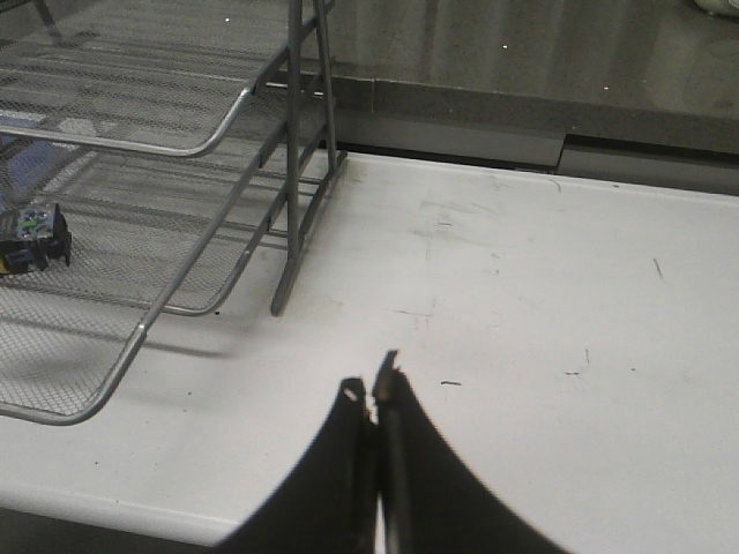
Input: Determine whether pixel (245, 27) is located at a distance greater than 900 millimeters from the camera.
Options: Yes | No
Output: No
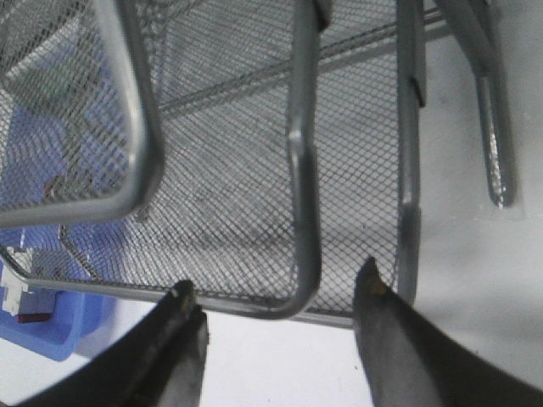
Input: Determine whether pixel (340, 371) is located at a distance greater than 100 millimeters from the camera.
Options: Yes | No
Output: Yes
